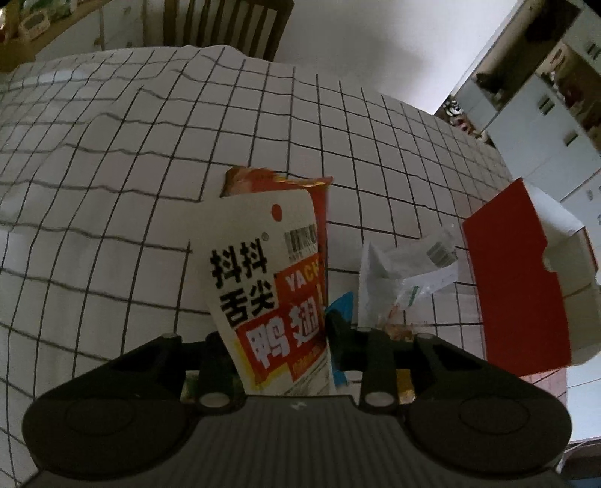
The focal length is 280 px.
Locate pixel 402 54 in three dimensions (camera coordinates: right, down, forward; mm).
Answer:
(408, -761, 840)

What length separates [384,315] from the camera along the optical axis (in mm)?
217

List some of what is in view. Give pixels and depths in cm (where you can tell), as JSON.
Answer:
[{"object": "crumpled clear wrapper", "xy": [406, 270]}, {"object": "upright red box", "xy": [515, 274], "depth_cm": 23.1}, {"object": "checked tablecloth", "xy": [113, 210], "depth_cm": 20.1}]

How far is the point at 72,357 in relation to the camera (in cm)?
14.4

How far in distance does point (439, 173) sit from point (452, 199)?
0.04 meters

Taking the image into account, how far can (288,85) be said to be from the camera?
1.118 feet

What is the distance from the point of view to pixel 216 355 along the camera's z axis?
0.08m

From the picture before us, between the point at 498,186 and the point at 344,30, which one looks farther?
the point at 344,30

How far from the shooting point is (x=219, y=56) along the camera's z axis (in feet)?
1.05

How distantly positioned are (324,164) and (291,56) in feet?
2.86

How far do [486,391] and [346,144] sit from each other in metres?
0.31

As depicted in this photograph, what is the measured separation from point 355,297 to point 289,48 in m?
1.00

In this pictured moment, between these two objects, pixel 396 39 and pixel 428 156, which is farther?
pixel 396 39

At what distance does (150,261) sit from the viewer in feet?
0.64

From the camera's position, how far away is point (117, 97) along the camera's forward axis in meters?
0.25

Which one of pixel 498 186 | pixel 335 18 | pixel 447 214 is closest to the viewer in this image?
pixel 447 214

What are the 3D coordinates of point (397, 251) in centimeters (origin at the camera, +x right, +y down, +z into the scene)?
(9.5, 0.1, 25.4)

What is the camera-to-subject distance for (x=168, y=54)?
1.002 ft
